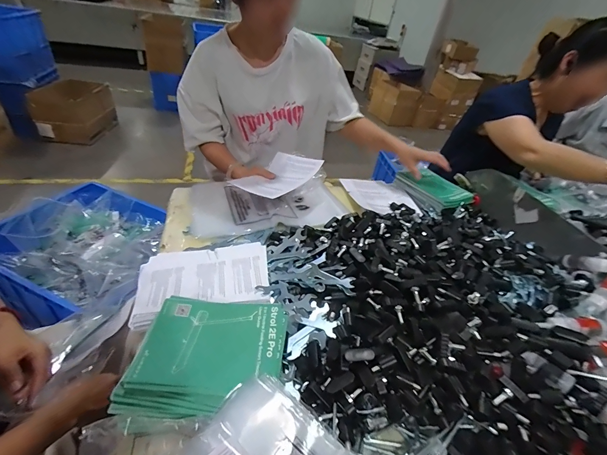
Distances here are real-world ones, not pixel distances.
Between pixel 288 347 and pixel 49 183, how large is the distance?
88.38 inches

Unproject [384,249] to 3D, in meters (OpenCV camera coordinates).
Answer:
(0.148, 0.041, 0.557)

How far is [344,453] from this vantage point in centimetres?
33.9

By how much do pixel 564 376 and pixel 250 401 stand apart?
401 millimetres

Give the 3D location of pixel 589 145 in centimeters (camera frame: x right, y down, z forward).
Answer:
(127.7, -36.7, 135.6)

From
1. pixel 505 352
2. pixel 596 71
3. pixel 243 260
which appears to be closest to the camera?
pixel 505 352

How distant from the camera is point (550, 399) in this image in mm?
375

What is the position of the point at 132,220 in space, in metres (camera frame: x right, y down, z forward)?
(-0.708, -0.031, 1.256)

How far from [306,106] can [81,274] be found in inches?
37.70

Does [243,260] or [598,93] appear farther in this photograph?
[598,93]

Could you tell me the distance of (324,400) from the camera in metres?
0.388

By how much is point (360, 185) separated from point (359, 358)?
59.9 centimetres

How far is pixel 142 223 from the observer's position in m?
1.222

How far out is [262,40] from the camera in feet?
2.592

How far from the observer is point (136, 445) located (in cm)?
34.1

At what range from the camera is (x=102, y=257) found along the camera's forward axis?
3.341 ft

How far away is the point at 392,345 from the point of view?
1.369 feet

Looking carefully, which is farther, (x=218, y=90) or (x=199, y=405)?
(x=218, y=90)

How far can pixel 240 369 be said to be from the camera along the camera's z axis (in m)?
0.382

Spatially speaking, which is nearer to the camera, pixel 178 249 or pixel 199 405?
pixel 199 405

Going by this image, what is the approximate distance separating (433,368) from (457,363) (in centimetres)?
3.1

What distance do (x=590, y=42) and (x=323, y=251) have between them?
3.291ft

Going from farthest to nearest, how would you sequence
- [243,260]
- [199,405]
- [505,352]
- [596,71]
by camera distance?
[596,71] > [243,260] > [505,352] > [199,405]
